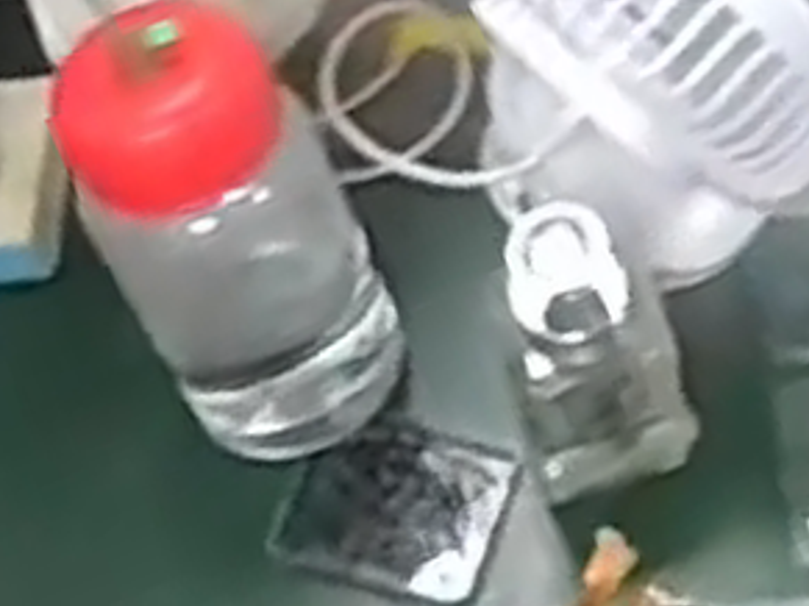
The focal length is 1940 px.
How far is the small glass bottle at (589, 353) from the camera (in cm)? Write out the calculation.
Edge pixels: (549, 201), (624, 484)
Actual span ≈ 9.4 cm
Span in the image = √((624 − 549)² + (484 − 201)²) = 293 px
Depth = focal length × actual span ÷ span in the image = 1940 × 9.4 ÷ 293 = 62.2 cm
